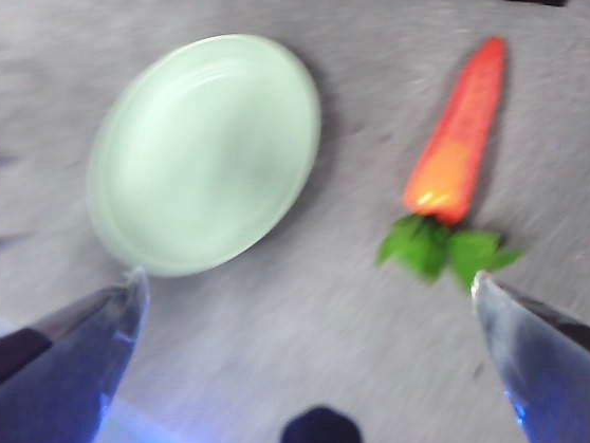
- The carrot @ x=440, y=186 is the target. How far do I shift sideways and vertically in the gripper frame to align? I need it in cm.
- right 7.8 cm, down 2.9 cm
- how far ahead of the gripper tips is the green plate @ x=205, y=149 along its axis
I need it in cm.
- 27.5 cm
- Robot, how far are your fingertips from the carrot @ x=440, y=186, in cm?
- 17.8 cm
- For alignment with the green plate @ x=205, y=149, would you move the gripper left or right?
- left
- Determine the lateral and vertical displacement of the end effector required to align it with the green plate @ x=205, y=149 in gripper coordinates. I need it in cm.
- left 9.1 cm, down 3.9 cm
